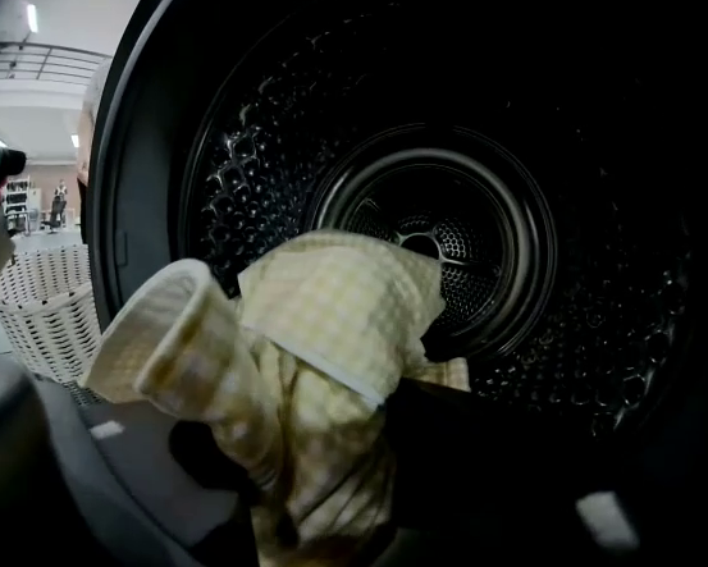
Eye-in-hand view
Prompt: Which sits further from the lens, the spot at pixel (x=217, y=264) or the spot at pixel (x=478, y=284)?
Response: spot at pixel (x=478, y=284)

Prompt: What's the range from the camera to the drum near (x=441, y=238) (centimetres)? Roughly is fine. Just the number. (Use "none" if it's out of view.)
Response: 41

